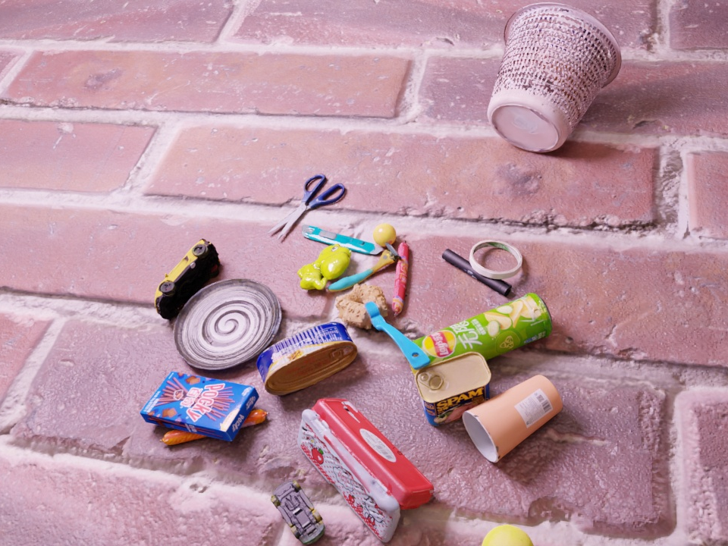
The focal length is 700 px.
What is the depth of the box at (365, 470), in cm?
94.1
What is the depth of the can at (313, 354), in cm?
104.8
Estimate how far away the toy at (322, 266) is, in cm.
117.4
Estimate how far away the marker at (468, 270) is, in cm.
113.9
